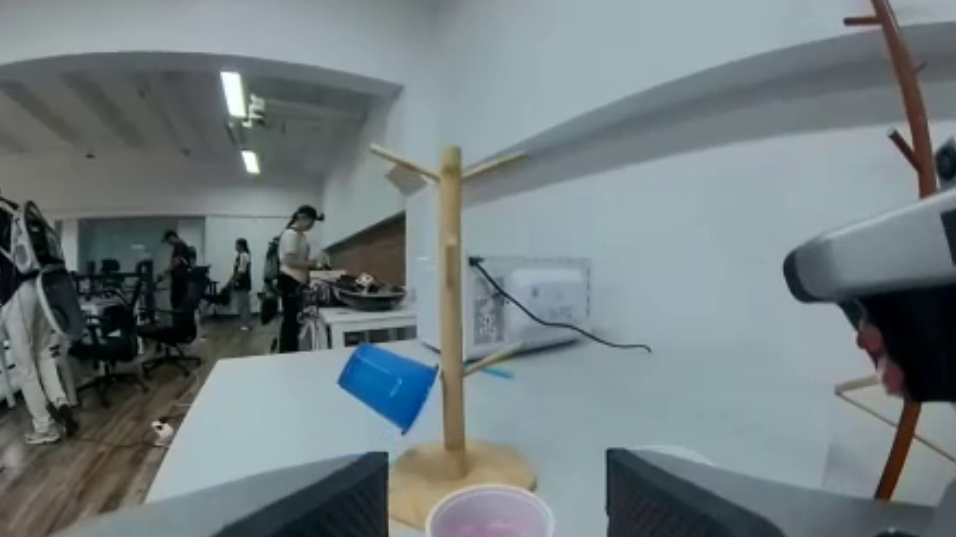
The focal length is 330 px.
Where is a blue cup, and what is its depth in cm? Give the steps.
Position in the image: (383, 380)
Opposite edges: (372, 408), (398, 355)
Size in the image = sqrt((398 - 372)^2 + (408 - 355)^2) = 59 px
Actual size ≈ 5.2 cm
Depth = focal length * actual size / size in the image = 330 * 5.2 / 59 = 29.1 cm
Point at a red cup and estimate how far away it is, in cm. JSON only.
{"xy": [490, 535], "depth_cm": 19.3}
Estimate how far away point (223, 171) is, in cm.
445.0
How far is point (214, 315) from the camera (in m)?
4.611
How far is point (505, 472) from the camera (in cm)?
31.5
